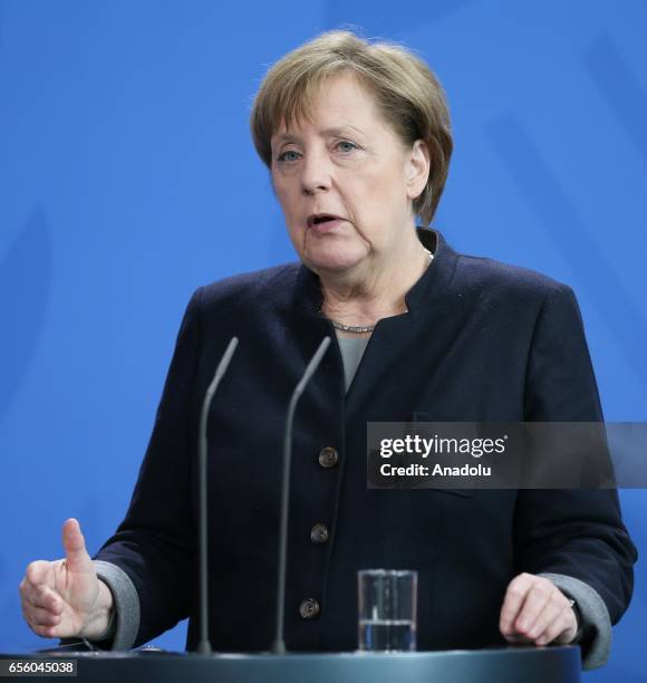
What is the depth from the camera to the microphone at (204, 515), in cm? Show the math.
Edges: (231, 338), (201, 653)
Real size across the view ~ 29.1 cm
Apparent size = sqrt((231 - 201)**2 + (653 - 338)**2) = 316 px
Focal length ~ 7930 px
Distance = focal length * real size / apparent size = 7930 * 29.1 / 316 = 730.3 cm
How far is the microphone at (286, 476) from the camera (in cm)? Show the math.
Edges: (320, 344), (274, 653)
Real size across the view ~ 28.7 cm
Apparent size = sqrt((320 - 274)**2 + (653 - 344)**2) = 312 px
Distance = focal length * real size / apparent size = 7930 * 28.7 / 312 = 729.5 cm
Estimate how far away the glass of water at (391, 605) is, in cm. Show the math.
Edges: (387, 569), (387, 652)
Real size across the view ~ 7.6 cm
Apparent size = 652 - 569 = 83 px
Distance = focal length * real size / apparent size = 7930 * 7.6 / 83 = 726.1 cm
